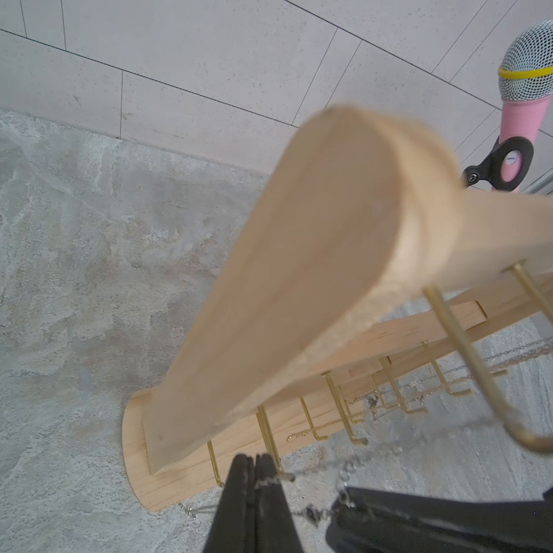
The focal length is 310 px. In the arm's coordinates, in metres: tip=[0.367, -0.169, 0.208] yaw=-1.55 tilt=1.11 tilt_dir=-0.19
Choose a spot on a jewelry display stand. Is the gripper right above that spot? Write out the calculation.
Jewelry display stand: pixel (305, 268)
Going straight down, the gripper lands at: (164, 496)
Offset right in the image ≈ -0.020 m, after correcting for the viewing angle (in raw pixels, the point is right of the landing spot)
Offset up in the image ≈ 0.016 m
Image right, in the arm's axes = (cos(yaw), sin(yaw)) = (cos(-1.55), sin(-1.55)) = (0.021, -1.000)
Image up, in the arm's axes = (-sin(yaw), cos(yaw)) = (1.000, 0.021)
Move = offset right · image right + offset up · image up = -0.020 · (0.021, -1.000) + 0.016 · (1.000, 0.021) = (0.016, 0.020) m
Goal = tip + move = (0.367, -0.169) + (0.016, 0.020) = (0.383, -0.149) m
Distance to move = √(0.016² + 0.020²) = 0.026 m
Lined up (within 0.02 m)? 0.026 ≥ 0.02, so no
